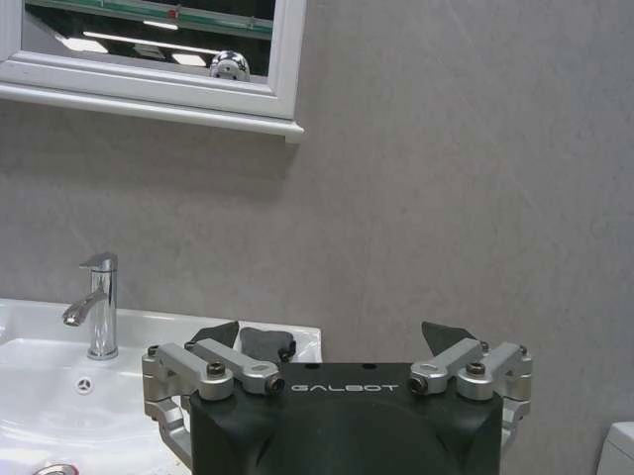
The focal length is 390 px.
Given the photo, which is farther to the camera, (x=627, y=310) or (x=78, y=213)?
(x=627, y=310)

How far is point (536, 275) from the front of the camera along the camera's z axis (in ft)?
2.62

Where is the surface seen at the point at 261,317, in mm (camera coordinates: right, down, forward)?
(-102, 155, 782)

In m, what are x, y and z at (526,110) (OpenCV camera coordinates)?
(0.422, -0.257, 0.746)

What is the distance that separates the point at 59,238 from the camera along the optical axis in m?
0.73

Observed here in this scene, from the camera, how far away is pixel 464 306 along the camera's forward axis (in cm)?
80.2

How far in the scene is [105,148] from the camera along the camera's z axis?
0.71m

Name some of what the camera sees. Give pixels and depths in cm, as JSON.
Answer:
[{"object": "towel", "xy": [265, 342], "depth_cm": 70.5}]

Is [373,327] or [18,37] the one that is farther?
[373,327]

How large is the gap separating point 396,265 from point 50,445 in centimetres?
67.7

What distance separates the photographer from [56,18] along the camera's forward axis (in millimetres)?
617

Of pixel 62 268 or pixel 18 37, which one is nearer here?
pixel 18 37

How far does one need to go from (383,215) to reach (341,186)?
4.04 inches

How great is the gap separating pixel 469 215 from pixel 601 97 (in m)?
0.34

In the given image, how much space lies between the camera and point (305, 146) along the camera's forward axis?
2.421 ft

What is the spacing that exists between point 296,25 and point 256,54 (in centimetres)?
8.7

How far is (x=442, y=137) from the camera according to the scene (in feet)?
2.45

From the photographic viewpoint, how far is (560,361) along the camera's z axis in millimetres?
830
